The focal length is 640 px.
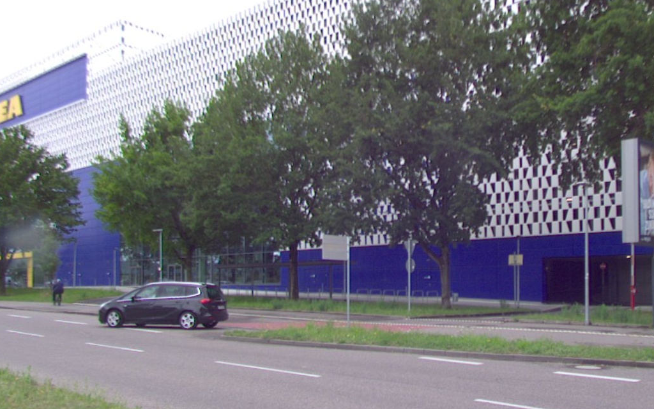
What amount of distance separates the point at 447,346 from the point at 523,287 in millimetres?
30492

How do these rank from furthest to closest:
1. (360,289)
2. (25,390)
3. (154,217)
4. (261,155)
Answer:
(360,289)
(154,217)
(261,155)
(25,390)

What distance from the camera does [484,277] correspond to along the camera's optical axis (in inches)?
1750

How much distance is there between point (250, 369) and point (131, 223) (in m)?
35.7

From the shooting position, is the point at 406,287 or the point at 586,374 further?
the point at 406,287

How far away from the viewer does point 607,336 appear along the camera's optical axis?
16.6 metres

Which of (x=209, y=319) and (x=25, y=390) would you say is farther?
(x=209, y=319)

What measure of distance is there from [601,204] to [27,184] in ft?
178

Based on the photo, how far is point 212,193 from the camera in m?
37.1

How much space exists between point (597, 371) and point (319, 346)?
6945 millimetres

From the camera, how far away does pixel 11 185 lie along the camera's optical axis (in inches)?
2402

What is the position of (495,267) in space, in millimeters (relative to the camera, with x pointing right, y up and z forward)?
(11954, -4282, 43906)

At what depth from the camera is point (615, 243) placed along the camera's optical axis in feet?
125

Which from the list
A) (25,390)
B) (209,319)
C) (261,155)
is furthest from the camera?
(261,155)

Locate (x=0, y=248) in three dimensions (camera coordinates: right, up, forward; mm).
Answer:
(-29125, -3994, 61165)

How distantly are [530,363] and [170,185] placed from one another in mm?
29959

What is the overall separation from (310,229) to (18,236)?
40710 millimetres

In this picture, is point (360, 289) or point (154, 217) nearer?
point (154, 217)

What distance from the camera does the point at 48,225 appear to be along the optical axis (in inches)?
2496

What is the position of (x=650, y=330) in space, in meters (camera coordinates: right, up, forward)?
(9.78, -3.66, 18.08)

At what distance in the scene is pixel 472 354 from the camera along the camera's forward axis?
511 inches

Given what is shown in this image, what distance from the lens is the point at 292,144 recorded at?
1396 inches

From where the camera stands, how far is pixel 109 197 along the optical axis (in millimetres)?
44033
